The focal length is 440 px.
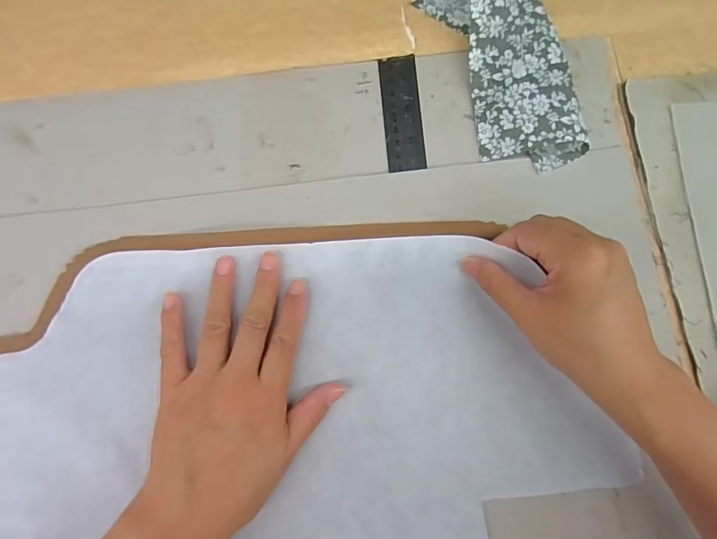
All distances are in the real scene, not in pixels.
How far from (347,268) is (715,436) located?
224mm

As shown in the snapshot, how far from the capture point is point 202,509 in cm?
23.2

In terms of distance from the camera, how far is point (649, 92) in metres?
0.345

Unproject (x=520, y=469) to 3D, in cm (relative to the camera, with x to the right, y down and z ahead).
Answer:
(10.9, 13.4, 29.7)

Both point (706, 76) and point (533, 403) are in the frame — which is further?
point (706, 76)

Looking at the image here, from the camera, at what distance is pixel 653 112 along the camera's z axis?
0.342 metres

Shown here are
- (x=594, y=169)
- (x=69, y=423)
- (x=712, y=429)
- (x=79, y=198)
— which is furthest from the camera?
(x=594, y=169)

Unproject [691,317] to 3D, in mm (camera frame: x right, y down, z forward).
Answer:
(241, 35, 319)

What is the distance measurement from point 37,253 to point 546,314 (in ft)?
1.069

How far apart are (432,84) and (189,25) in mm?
185

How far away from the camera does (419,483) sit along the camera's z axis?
0.947 feet

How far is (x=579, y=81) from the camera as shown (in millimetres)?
345

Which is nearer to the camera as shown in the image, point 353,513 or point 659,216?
point 353,513

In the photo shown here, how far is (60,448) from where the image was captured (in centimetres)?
27.1

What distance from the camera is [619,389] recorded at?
0.234 meters

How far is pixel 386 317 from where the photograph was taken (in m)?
0.303

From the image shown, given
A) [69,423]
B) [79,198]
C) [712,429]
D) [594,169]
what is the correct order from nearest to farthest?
[712,429] → [69,423] → [79,198] → [594,169]

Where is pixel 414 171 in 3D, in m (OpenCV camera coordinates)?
(0.042, -0.072, 0.327)

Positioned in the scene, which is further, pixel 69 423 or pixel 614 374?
pixel 69 423

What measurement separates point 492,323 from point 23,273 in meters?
0.317

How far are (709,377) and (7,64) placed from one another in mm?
540

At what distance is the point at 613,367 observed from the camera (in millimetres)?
233

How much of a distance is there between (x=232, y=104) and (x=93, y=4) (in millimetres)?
126
